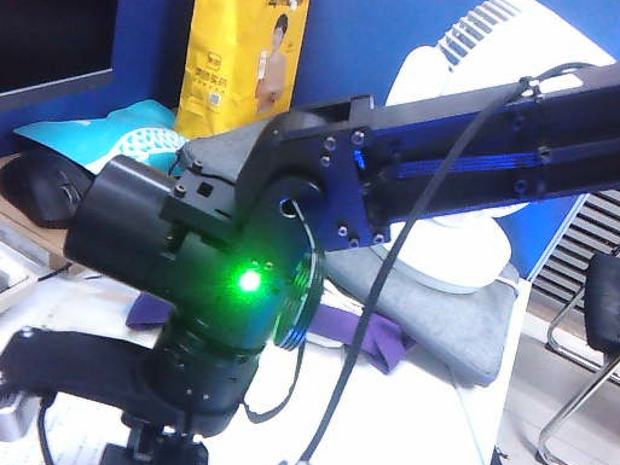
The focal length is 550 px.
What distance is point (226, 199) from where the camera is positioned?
263 mm

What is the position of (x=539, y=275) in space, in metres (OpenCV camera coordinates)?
(0.902, 0.171, 2.101)

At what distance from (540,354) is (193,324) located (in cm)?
190.6

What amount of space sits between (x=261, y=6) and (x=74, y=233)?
479 millimetres

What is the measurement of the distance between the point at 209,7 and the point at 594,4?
0.442 meters

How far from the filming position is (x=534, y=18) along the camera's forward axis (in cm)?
53.2

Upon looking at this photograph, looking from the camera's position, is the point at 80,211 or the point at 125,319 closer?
the point at 80,211

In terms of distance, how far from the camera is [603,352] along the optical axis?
1.358 m

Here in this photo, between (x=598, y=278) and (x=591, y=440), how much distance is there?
0.516 m

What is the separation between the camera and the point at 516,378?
177.2 cm

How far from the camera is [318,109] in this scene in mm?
247

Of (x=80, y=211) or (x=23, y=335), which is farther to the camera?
(x=23, y=335)

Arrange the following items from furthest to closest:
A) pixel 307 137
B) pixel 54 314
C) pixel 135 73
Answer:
pixel 135 73, pixel 54 314, pixel 307 137

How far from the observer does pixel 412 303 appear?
0.574 m

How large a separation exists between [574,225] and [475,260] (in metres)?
1.544

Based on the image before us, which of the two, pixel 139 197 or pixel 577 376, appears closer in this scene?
pixel 139 197

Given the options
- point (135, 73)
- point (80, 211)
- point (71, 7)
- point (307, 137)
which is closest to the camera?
point (307, 137)

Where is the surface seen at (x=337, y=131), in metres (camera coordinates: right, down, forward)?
(0.011, -0.042, 0.226)

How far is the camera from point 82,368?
0.295m

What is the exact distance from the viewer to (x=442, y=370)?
0.575 meters

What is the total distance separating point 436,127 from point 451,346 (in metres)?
0.380

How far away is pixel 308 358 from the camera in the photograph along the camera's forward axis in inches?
20.99

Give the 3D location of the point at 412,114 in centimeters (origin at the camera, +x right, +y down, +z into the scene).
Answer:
(4.3, -4.9, 22.7)
